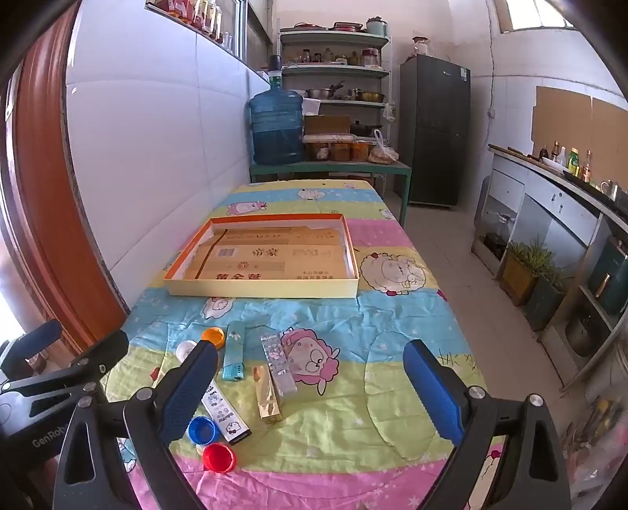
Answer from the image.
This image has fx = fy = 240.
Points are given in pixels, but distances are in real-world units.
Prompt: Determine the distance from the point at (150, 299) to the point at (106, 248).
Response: 11.6 cm

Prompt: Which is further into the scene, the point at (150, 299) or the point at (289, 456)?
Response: The point at (150, 299)

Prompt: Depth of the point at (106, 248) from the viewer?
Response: 26.8 cm

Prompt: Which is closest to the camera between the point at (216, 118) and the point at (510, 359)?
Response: The point at (216, 118)

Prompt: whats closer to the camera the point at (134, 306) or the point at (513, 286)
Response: The point at (134, 306)

